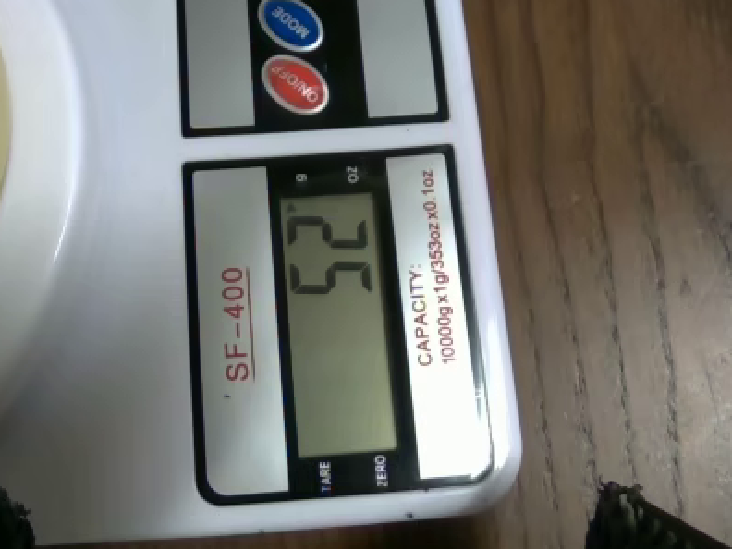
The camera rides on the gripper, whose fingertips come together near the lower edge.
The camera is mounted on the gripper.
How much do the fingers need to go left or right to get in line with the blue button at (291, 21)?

Left 4 mm

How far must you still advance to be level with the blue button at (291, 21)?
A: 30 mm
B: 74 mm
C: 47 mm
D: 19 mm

B

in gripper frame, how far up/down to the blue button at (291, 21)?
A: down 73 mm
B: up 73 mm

B

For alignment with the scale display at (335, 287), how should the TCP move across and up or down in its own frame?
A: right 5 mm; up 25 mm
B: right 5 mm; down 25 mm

A

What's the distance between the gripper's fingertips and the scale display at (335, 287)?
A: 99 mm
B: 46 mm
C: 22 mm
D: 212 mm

B

